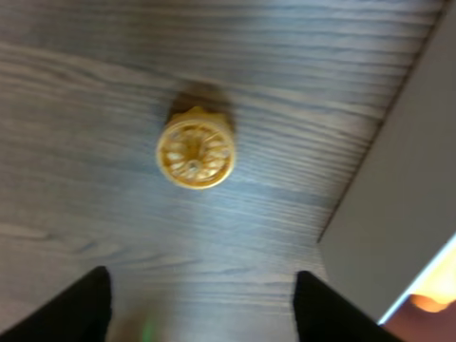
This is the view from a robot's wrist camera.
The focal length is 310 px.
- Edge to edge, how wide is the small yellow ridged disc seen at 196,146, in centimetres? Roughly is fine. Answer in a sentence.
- The estimated width of the small yellow ridged disc seen at 196,146 is 5cm.
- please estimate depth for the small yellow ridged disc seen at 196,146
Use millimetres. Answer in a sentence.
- From the lens, the small yellow ridged disc seen at 196,146 is about 192mm away.
